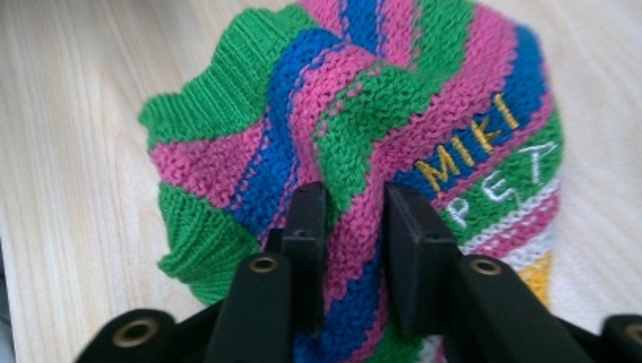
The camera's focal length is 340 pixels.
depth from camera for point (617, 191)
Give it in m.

0.116

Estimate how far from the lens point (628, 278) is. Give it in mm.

108

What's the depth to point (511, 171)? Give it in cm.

9.2

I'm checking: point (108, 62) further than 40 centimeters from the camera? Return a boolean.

False

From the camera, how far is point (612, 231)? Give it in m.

0.113

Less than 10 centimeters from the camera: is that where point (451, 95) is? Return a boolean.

True

